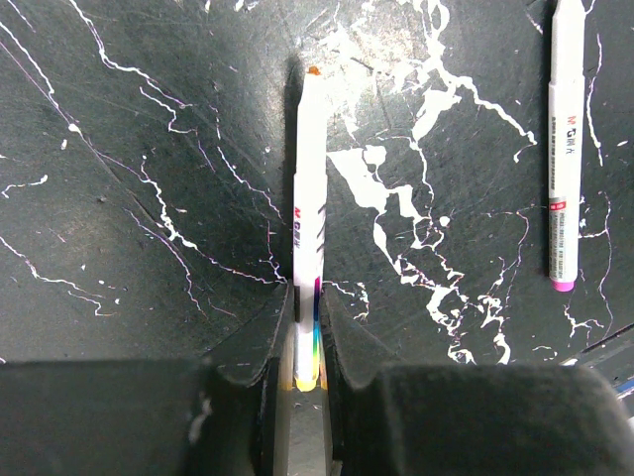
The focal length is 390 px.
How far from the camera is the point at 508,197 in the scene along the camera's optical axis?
6.05 inches

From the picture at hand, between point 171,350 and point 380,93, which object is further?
point 171,350

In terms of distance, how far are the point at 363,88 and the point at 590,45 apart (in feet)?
0.27

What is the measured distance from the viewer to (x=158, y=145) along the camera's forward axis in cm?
11.0

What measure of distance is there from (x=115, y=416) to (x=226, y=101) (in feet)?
0.31

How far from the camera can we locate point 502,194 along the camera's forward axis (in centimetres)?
15.2

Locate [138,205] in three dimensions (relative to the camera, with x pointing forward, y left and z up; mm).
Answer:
(118, 52, 11)

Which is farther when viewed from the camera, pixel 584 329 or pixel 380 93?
pixel 584 329

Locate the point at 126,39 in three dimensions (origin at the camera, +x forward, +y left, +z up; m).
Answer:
(0.095, 0.046, 0.050)

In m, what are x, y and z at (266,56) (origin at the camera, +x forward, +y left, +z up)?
(0.105, 0.012, 0.050)

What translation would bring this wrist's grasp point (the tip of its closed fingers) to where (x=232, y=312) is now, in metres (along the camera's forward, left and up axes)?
(-0.001, 0.028, -0.009)

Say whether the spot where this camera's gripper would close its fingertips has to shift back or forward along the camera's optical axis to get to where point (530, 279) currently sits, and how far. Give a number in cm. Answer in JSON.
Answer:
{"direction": "forward", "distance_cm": 3.4}

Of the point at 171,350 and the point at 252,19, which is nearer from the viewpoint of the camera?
the point at 252,19

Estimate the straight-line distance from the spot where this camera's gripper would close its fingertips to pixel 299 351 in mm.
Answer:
24

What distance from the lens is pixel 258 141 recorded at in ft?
0.38

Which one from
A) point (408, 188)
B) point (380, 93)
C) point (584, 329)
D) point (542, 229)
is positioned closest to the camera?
point (380, 93)

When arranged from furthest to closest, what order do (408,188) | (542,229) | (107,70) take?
(542,229) → (408,188) → (107,70)

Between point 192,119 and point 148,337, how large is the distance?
0.273ft

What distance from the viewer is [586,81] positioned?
0.14 m

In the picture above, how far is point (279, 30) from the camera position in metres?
0.10

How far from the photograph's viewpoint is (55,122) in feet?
0.33

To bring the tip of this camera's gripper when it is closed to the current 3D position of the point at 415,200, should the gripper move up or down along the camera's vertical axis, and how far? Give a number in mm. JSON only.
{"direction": "up", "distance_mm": 33}

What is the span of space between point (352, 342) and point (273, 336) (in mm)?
19

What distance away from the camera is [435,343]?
190 mm

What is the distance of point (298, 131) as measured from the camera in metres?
0.11

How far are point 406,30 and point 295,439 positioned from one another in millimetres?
190

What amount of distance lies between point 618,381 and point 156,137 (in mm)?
328
